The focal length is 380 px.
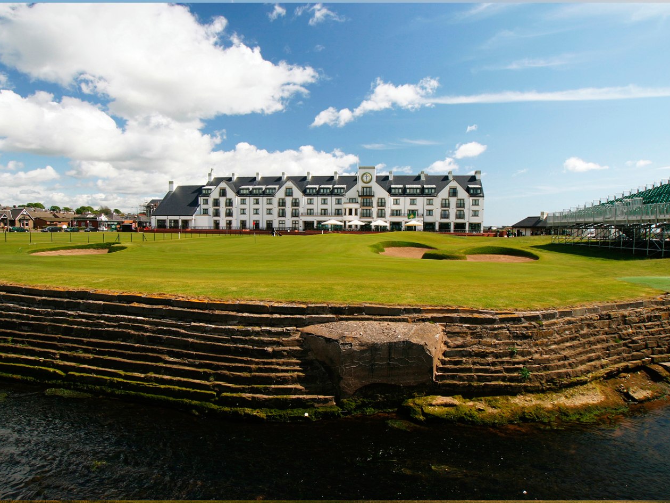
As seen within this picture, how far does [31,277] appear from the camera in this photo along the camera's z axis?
573 inches

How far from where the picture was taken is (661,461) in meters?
7.85

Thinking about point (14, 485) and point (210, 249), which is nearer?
point (14, 485)

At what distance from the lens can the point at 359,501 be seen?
662 centimetres

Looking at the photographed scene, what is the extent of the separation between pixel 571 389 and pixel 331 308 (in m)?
6.89

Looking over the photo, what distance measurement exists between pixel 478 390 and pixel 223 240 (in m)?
35.2

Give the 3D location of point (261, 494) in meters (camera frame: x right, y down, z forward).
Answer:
(-1.29, 4.24, 6.66)

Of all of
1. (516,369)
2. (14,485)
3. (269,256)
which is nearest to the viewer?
(14,485)

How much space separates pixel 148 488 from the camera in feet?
22.0

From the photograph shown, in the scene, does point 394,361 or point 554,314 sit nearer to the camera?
point 394,361

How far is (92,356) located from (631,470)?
43.5ft

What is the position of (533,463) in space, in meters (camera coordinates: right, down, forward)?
(3.98, 4.27, 7.74)

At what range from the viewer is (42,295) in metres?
12.6

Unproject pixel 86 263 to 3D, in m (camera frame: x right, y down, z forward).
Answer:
(-13.18, 0.66, 20.17)

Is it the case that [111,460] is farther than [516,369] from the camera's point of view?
No

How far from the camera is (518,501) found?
665 centimetres

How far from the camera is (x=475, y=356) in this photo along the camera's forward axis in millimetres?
10451

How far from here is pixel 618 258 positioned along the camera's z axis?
29.7 m

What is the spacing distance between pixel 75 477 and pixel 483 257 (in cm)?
3026

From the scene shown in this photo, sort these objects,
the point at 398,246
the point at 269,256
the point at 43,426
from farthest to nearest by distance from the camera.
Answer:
the point at 398,246, the point at 269,256, the point at 43,426

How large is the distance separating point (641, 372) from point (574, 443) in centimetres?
563

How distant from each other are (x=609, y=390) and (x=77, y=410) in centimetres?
1404

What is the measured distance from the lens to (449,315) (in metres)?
10.9
